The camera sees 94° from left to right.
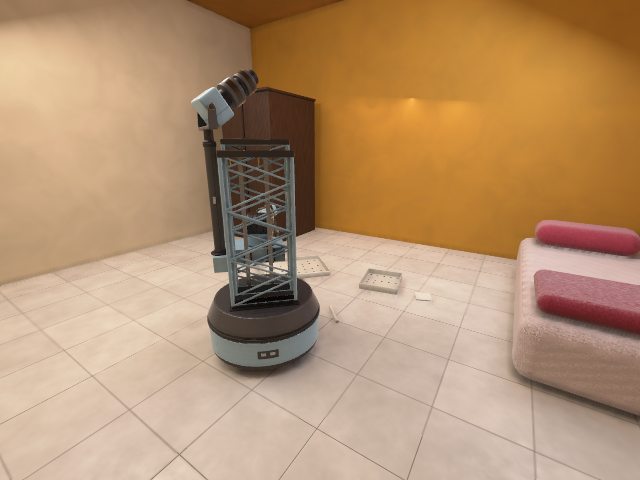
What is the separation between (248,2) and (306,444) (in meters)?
4.21

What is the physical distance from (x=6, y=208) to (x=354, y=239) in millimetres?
3251

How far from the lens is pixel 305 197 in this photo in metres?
3.83

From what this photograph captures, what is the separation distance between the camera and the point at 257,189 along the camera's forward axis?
3.41 m

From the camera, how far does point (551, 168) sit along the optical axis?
2.69 meters

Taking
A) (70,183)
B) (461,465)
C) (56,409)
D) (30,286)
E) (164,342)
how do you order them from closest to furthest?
1. (461,465)
2. (56,409)
3. (164,342)
4. (30,286)
5. (70,183)

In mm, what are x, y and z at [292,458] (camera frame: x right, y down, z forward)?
(-99, 784, 1062)

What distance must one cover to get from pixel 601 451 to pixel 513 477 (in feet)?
1.28

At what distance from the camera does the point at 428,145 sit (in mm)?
3203

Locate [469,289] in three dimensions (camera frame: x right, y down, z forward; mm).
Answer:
(1194, 395, 2364)

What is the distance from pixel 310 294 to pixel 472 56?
278.8 centimetres

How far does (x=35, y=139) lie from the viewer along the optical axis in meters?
2.47

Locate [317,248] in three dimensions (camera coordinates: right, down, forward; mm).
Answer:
(-28, 97, 3362)

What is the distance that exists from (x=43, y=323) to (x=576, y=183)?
422.9 centimetres

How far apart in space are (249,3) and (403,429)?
426.7 cm

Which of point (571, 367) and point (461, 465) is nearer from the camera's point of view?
point (461, 465)

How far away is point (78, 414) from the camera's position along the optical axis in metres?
1.24

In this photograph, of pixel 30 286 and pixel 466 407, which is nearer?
pixel 466 407

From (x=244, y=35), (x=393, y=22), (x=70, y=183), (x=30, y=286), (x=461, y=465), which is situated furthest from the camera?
(x=244, y=35)

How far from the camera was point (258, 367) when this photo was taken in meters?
1.44

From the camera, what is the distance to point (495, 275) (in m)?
2.63

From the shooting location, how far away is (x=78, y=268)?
2784 millimetres

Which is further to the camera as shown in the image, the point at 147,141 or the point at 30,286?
the point at 147,141
